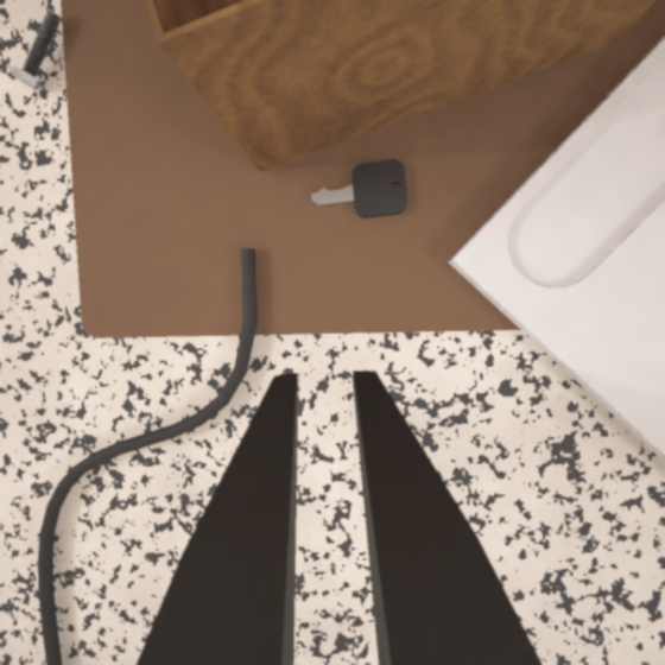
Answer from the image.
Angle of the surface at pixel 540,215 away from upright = 90°
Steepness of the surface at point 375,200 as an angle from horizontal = 0°
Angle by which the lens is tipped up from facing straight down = 6°
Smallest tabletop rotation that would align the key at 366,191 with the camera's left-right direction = 6°
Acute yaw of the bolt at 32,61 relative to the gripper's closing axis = 58°
